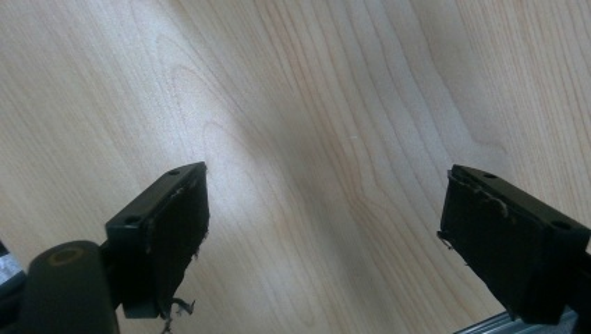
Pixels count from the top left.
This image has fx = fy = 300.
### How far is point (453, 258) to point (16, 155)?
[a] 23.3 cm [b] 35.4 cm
a

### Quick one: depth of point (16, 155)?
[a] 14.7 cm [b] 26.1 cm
a

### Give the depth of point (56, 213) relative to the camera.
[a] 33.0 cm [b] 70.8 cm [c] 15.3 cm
c

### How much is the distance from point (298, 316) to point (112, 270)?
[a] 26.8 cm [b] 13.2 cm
b

